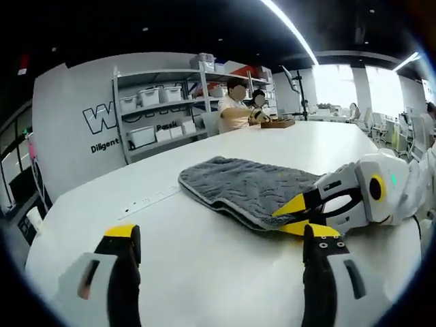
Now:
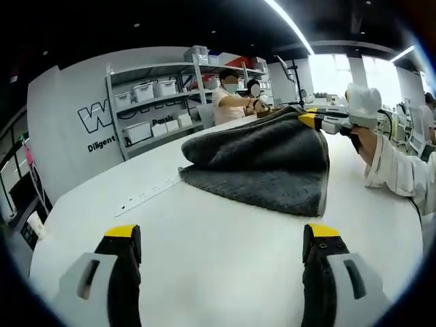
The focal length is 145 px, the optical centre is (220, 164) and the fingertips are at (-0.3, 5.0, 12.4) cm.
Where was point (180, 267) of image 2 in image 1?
[182, 271]
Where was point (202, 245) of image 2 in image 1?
[203, 251]
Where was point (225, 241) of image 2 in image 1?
[225, 248]
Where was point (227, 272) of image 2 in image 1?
[227, 277]
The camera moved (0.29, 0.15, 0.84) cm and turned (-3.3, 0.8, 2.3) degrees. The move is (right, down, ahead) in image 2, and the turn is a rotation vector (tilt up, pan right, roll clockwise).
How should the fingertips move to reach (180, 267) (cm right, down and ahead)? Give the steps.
Same point in image 1: (182, 271)
Lens distortion: too large to triangulate
Depth by eye ≈ 14.2 cm
Right of the camera ≈ -5.0 cm
Down from the camera ≈ 13.0 cm
From the fingertips = (right, down, depth) − fingertips = (-5.0, 13.0, 14.2) − (-0.3, 5.0, 12.4) = (-4.7, 8.0, 1.8) cm
Between the fingers? no
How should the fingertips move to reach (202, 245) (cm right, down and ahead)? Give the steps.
Same point in image 1: (203, 251)
Lens distortion: too large to triangulate
Depth by eye ≈ 17.3 cm
Right of the camera ≈ -2.4 cm
Down from the camera ≈ 11.1 cm
From the fingertips = (right, down, depth) − fingertips = (-2.4, 11.1, 17.3) − (-0.3, 5.0, 12.4) = (-2.1, 6.1, 4.9) cm
Between the fingers? no
